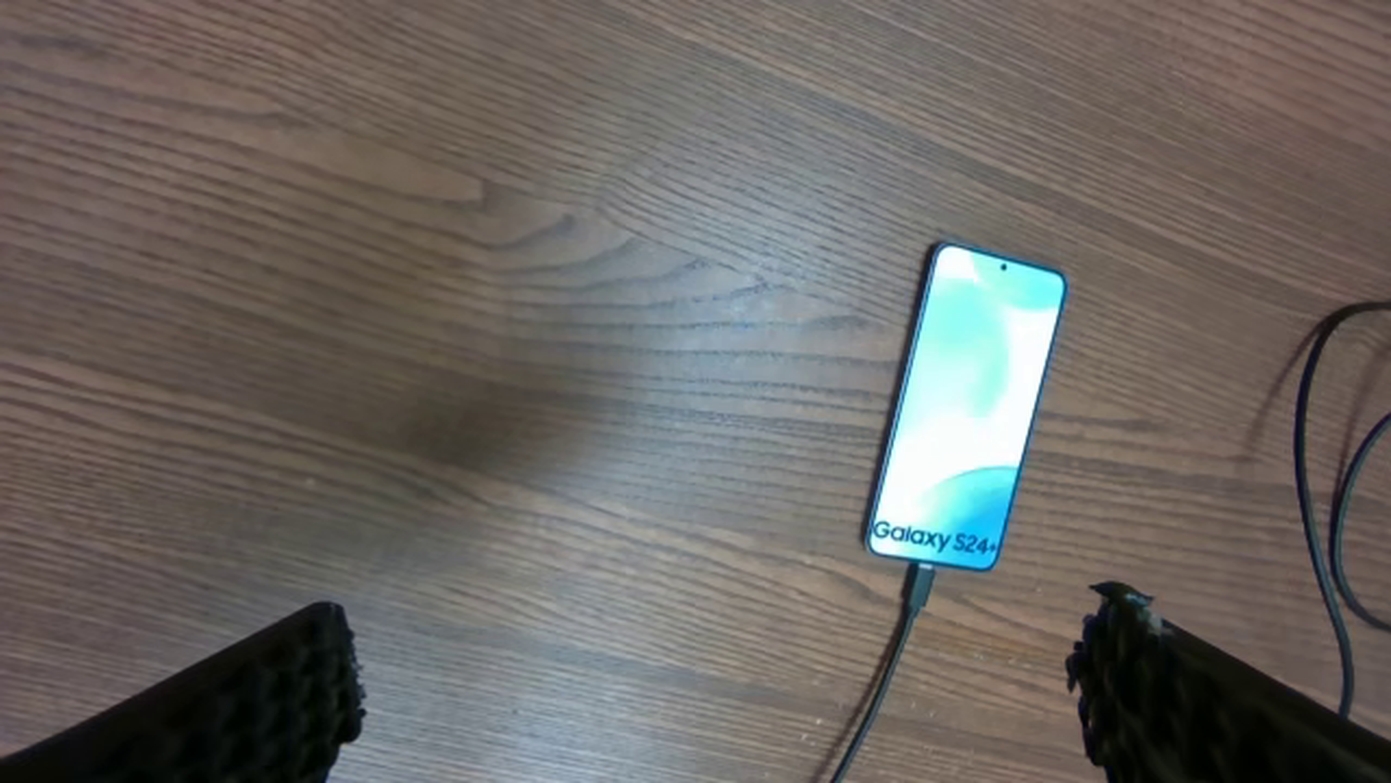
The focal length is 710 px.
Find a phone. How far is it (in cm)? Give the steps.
Position in the image: (992, 294)
Opposite edges: (927, 562), (1002, 258)
Apparent span = sqrt((1002 - 927)^2 + (562 - 258)^2) = 313 px
True span ≈ 15.5 cm
Distance = focal length * true span / apparent span = 710 * 15.5 / 313 = 35.2 cm
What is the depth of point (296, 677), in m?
0.073
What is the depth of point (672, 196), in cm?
31.9
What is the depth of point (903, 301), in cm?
34.6
